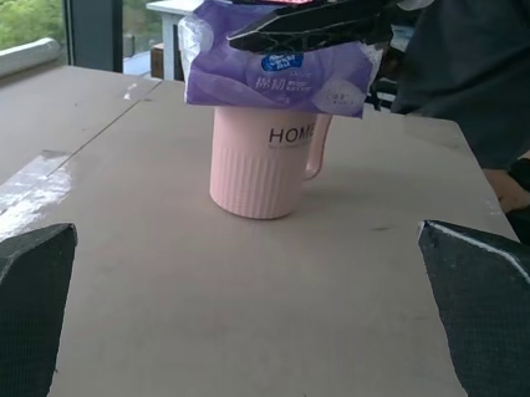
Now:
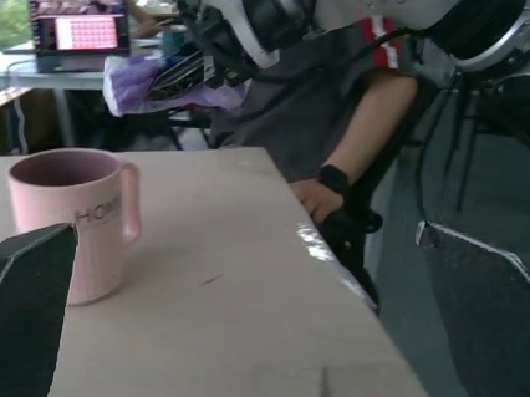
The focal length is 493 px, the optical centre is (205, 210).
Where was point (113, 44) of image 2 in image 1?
[311, 0]
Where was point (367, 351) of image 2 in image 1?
out of view
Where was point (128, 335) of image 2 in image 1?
[297, 253]
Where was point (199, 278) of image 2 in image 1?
[372, 223]
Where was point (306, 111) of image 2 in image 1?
[512, 96]
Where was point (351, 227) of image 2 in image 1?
out of view
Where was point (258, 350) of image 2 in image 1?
[424, 299]
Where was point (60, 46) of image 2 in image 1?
out of view
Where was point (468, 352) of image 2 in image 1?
on the gripper
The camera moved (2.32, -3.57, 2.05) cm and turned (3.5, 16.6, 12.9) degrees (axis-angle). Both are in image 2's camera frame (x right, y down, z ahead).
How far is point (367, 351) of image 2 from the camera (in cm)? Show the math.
Same point in image 1: out of view, so can't triangulate
Depth by eye ~ 31.6 cm
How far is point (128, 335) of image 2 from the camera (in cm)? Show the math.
Same point in image 1: (297, 253)
Lens distortion: small
Corrected for the turn = (297, 253) rotated by (-3.5, -16.6, -12.9) degrees = (165, 277)
Disparity in y = 277 - 335 = -58 px
Pixels from centre = 277 - 210 = 67 px
Depth = (focal length * move down - pixels from centre * move ahead) / disparity = (493 * (-3.57) - 67 * 2.05) / (-58) = (-1760.01 - 137.35) / (-58) = -1897.36 / (-58) = 32.7 cm
